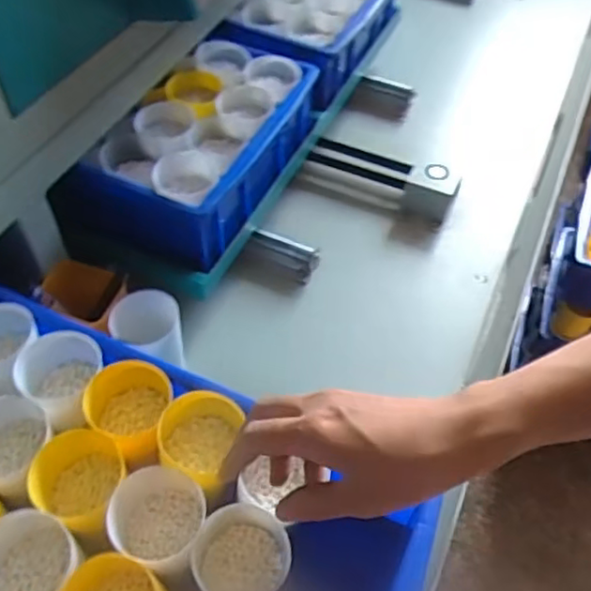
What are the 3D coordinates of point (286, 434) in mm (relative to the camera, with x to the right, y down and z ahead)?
(-5, 77, 345)

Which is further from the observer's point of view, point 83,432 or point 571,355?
point 83,432

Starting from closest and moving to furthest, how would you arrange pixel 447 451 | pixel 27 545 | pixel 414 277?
pixel 447 451 < pixel 27 545 < pixel 414 277

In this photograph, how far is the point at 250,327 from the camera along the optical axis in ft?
2.331

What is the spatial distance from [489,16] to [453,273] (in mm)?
664

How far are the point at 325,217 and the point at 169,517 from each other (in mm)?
437

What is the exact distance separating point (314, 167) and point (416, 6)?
0.483m

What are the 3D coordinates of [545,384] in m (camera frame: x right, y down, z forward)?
(0.126, 0.045, 0.314)

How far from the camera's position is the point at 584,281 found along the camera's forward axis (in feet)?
3.040

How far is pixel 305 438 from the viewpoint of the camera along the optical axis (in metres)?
0.339

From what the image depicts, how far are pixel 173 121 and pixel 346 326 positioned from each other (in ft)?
0.984

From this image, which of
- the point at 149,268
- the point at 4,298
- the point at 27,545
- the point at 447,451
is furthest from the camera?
the point at 149,268

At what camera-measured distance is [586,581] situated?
105.9 cm

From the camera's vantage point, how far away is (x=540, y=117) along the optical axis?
4.542ft

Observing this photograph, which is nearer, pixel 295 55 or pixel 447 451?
pixel 447 451

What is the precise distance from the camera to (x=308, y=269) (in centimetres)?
72.9

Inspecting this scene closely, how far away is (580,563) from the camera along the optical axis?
3.524 ft

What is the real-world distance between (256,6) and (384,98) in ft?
0.729

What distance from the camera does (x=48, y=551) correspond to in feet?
1.420

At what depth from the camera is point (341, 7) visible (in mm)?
793

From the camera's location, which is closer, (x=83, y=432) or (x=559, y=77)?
(x=83, y=432)

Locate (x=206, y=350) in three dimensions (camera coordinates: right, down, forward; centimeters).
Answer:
(-9.9, 6.1, 69.9)

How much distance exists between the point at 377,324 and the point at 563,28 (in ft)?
2.820
